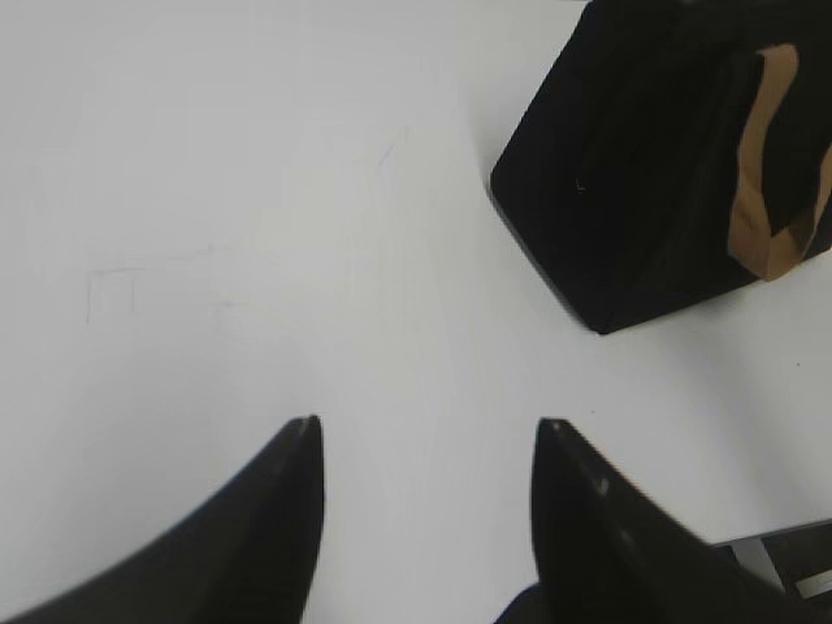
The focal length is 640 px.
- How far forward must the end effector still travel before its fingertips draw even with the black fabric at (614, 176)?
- approx. 26.1 centimeters
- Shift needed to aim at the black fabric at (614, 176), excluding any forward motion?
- 10.6 centimeters to the right and 0.9 centimeters up
